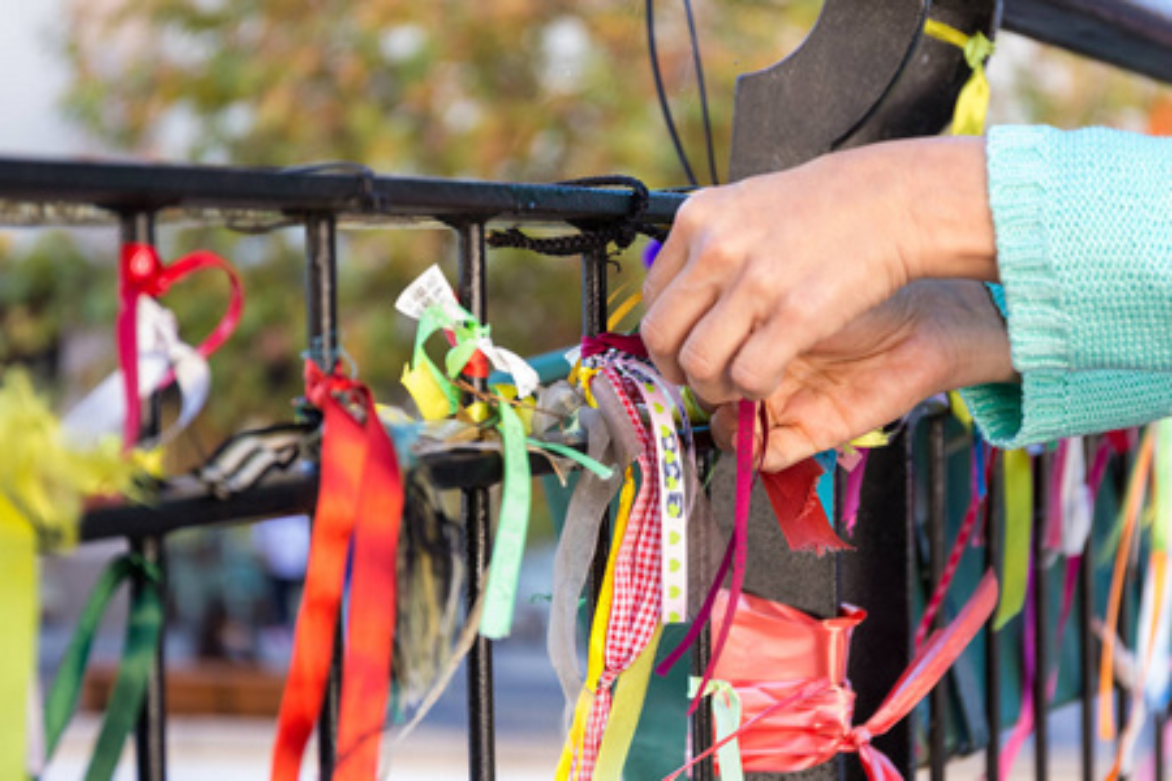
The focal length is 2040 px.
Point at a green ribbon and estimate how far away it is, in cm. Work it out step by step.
Location: (509, 529)
Edges: (498, 639), (511, 407)
Span in pixels = √((511 − 498)² + (639 − 407)²) = 232 px
Physical span ≈ 9.9 cm
Depth = focal length × physical span ÷ span in pixels = 2040 × 9.9 ÷ 232 = 87.1 cm
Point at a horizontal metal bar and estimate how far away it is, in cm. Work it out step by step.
Location: (279, 498)
Edges: (82, 524), (707, 436)
Span in pixels = √((707 − 82)² + (524 − 436)²) = 631 px
Physical span ≈ 25.5 cm
Depth = focal length × physical span ÷ span in pixels = 2040 × 25.5 ÷ 631 = 82.4 cm
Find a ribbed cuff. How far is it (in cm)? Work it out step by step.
Location: (1027, 248)
Edges: (1011, 128), (1043, 368)
Span in pixels = √((1043 − 1011)² + (368 − 128)²) = 242 px
Physical span ≈ 11.2 cm
Depth = focal length × physical span ÷ span in pixels = 2040 × 11.2 ÷ 242 = 94.4 cm
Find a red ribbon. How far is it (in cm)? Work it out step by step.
Location: (154, 285)
Edges: (123, 446), (183, 256)
Span in pixels = √((183 − 123)² + (446 − 256)²) = 199 px
Physical span ≈ 7.9 cm
Depth = focal length × physical span ÷ span in pixels = 2040 × 7.9 ÷ 199 = 81.0 cm
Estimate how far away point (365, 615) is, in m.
0.82
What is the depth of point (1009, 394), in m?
1.10
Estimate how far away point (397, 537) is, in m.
0.83
